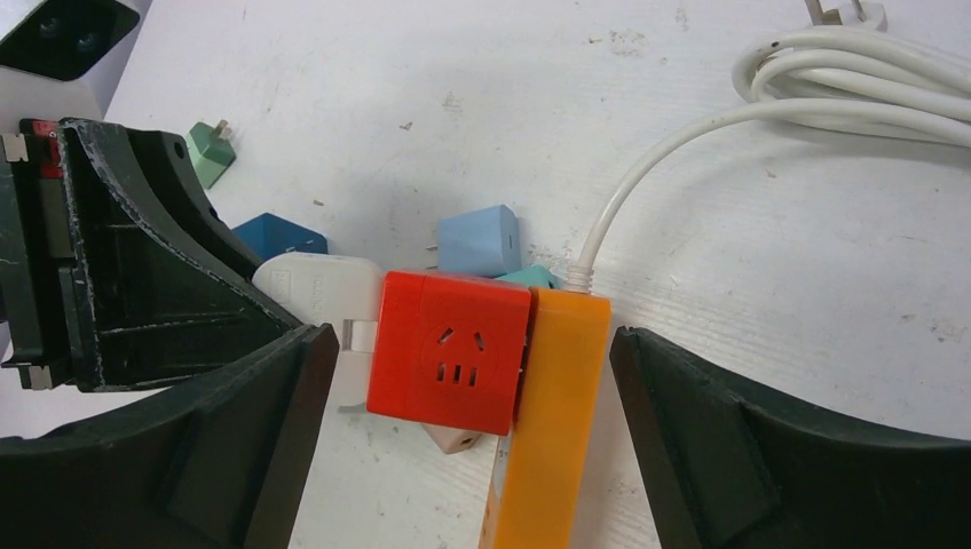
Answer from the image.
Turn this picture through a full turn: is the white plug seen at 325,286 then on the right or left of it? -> left
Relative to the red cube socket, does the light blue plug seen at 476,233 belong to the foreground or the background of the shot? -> the background
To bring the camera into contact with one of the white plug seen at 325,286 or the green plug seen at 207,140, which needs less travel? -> the white plug
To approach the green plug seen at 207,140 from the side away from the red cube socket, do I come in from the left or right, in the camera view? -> left
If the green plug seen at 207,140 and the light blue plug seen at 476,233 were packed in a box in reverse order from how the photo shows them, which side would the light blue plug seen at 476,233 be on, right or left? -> left
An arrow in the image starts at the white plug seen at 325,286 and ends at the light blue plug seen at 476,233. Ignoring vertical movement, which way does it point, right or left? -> right
